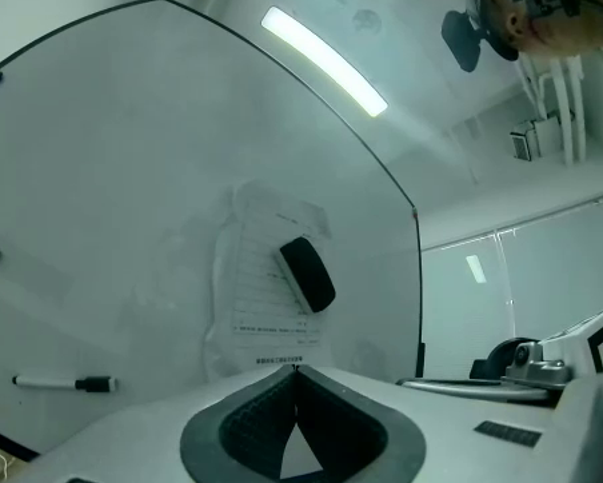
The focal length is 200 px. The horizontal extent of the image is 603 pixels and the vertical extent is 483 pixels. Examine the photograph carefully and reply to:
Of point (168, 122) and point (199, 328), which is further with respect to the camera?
point (168, 122)

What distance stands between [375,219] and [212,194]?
18.29 inches

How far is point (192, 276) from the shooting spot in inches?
8.82

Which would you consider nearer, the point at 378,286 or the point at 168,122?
the point at 168,122

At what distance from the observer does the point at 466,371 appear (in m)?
1.115

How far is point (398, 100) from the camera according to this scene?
5.387 feet

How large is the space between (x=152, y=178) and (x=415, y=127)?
2.317 meters

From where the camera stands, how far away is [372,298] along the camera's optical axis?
0.463 metres

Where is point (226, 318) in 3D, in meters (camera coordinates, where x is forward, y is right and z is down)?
(0.233, -0.096, 0.096)

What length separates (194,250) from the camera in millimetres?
236

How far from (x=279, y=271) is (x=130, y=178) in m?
0.247

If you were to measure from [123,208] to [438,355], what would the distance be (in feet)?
6.496

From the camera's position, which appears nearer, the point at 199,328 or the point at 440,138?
the point at 199,328

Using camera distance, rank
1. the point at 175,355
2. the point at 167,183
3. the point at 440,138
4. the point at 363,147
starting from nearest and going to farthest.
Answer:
the point at 175,355
the point at 167,183
the point at 363,147
the point at 440,138

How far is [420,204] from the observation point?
1962 millimetres

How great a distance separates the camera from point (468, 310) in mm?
1323

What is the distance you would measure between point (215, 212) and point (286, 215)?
0.411ft

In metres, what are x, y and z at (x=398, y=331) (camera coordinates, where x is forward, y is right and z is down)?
(0.514, 0.283, 0.252)

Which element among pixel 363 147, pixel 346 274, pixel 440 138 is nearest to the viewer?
pixel 346 274

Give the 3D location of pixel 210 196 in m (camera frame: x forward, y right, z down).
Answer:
(0.272, -0.128, -0.066)

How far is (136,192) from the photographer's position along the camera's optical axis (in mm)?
208

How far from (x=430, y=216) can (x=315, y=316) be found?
6.677 feet

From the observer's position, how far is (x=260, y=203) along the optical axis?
0.326m
